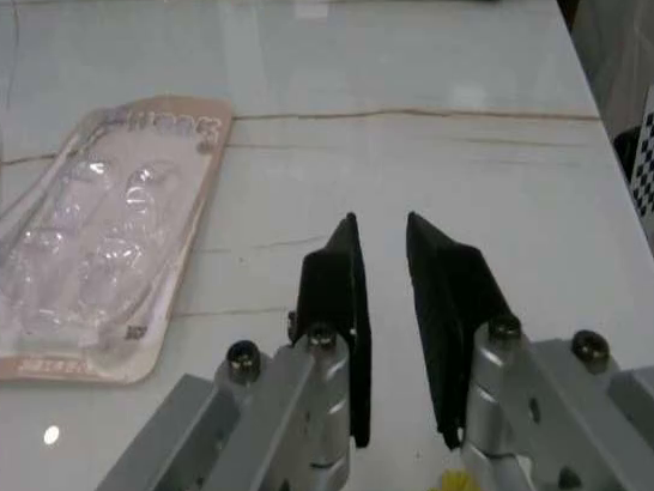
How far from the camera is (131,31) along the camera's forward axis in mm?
413

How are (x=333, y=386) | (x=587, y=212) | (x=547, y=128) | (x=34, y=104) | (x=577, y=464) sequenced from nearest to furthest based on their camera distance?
(x=577, y=464), (x=333, y=386), (x=587, y=212), (x=547, y=128), (x=34, y=104)

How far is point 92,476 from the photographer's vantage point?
155 mm

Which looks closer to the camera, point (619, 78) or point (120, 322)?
point (120, 322)

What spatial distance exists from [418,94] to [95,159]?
24.7 cm

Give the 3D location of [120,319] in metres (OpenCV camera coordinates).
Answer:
(-0.104, 0.028, 0.198)

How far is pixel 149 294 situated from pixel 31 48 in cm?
32.7

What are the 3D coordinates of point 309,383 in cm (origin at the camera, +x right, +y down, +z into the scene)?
(-0.3, 2.0, 7.6)

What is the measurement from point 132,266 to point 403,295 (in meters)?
0.15

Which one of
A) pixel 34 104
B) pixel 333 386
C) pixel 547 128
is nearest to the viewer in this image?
pixel 333 386

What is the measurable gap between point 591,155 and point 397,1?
261mm

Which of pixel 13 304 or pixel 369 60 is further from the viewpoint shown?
pixel 369 60

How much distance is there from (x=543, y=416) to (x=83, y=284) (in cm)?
22.4

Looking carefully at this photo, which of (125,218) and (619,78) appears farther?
(619,78)

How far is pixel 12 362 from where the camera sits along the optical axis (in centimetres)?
18.7

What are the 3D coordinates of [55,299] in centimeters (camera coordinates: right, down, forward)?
(-14.2, 2.1, 20.7)

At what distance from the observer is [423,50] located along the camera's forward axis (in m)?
0.36

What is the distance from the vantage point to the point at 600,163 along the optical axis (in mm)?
251

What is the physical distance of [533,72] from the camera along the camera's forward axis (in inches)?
12.86

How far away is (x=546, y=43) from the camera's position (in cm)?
35.9

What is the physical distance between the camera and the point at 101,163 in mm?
277

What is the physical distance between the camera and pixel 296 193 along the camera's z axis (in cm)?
24.9

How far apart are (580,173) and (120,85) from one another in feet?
1.21
